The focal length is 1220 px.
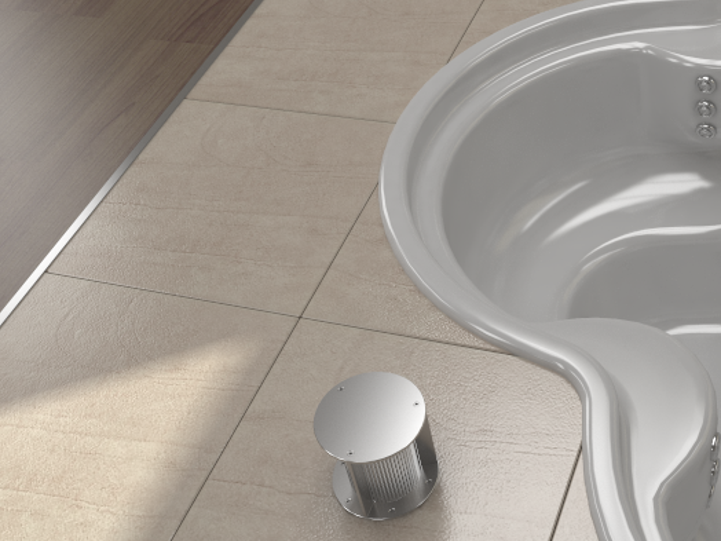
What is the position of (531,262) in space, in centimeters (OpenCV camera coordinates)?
(35, -2, 251)

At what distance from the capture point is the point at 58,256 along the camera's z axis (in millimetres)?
2180

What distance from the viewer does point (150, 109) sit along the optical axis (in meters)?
2.46

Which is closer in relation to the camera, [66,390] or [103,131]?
[66,390]

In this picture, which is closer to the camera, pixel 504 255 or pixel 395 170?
pixel 395 170

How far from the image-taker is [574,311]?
246 centimetres

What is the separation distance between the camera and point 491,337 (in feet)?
6.04

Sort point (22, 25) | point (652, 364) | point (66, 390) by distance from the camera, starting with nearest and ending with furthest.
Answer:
point (652, 364) → point (66, 390) → point (22, 25)

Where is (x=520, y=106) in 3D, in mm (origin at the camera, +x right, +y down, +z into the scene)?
(321, -328, 2418)

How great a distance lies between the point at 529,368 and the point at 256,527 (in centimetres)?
45

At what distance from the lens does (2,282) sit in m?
2.16

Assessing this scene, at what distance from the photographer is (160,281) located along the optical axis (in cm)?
209

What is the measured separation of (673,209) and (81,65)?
1.29 metres

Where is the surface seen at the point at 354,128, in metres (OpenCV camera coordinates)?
(-0.01, -0.27, 2.29)

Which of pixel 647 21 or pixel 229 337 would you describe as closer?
pixel 229 337

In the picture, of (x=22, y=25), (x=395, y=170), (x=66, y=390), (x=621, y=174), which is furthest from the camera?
(x=22, y=25)

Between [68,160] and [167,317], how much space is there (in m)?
0.52

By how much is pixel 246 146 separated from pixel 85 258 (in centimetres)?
37

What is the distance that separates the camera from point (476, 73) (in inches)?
93.2

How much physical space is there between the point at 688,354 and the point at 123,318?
908mm

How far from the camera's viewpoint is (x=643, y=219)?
8.34ft

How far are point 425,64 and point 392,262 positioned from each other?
559 millimetres

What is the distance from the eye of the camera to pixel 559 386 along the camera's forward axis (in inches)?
69.5
